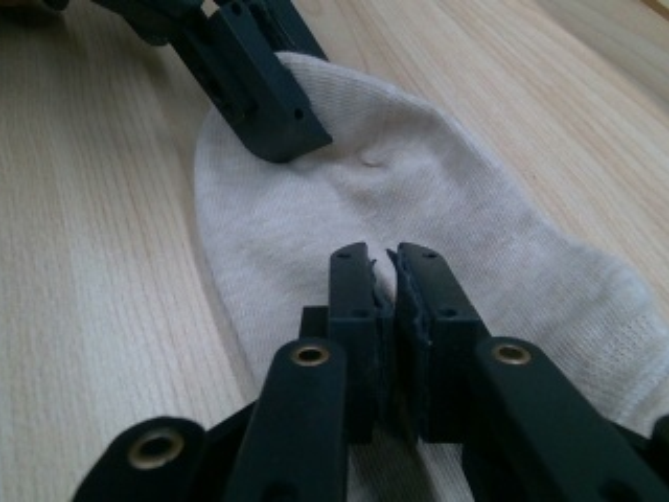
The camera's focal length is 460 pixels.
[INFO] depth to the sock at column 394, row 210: 4 inches
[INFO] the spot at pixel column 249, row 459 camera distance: 2 inches
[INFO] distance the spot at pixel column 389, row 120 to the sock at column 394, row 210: 1 inch
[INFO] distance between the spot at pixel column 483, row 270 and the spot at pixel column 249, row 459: 3 inches
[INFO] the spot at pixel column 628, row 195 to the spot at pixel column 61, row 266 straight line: 6 inches
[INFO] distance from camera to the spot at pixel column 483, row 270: 4 inches
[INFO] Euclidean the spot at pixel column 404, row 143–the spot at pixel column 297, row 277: 2 inches
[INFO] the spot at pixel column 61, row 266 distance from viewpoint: 5 inches
